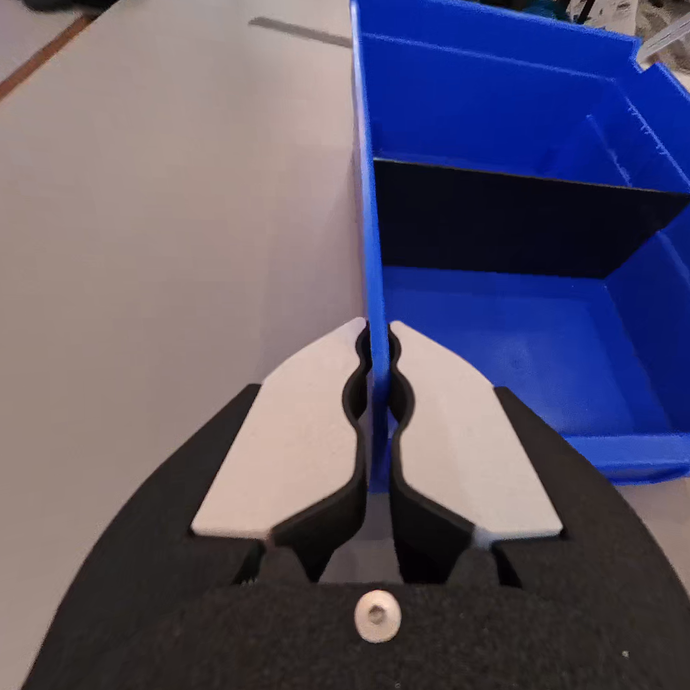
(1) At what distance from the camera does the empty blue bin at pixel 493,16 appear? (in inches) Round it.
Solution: 10 inches
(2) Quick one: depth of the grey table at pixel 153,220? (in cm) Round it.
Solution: 26 centimeters
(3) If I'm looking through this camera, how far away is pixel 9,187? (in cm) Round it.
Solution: 27 centimeters
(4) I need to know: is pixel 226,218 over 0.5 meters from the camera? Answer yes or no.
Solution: no
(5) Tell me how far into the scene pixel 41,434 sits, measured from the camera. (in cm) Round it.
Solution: 19 centimeters
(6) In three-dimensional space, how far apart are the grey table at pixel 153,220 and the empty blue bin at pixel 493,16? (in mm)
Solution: 263 millimeters
